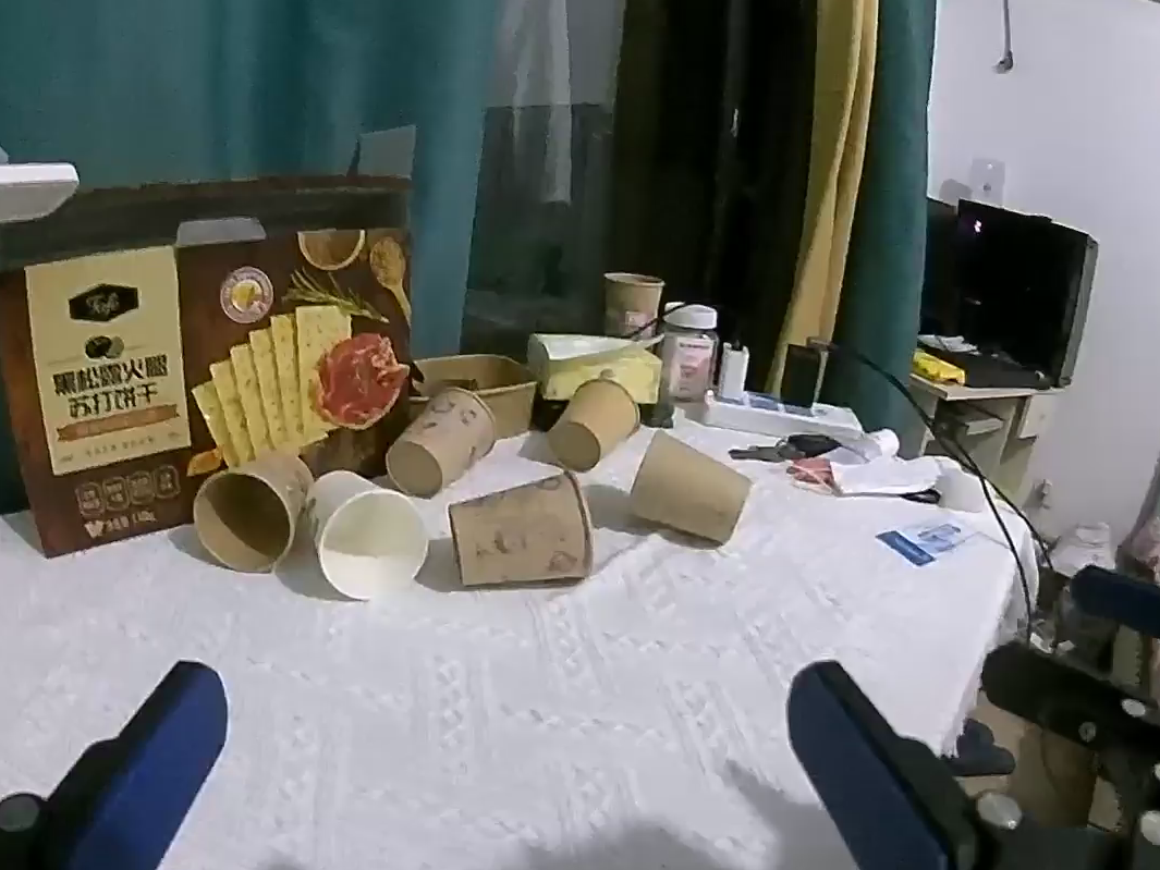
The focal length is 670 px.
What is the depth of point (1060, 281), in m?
1.301
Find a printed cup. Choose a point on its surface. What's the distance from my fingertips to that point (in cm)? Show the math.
Where the fingertips would meet: pixel (503, 646), depth ≈ 13.1 cm
Printed cup: pixel (526, 534), depth ≈ 41.6 cm
Forward = object depth − fingertip depth = 41.6 − 13.1 = 28.5 cm
Right of the fingertips ≈ 1.4 cm
Down from the fingertips ≈ 0.4 cm
Total distance = √(forward² + right² + down²) = √(28.5² + 1.4² + 0.4²) = 28.5 cm
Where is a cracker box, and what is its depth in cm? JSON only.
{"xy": [182, 331], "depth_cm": 42.9}
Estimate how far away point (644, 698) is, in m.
0.350
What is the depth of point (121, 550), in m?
0.438
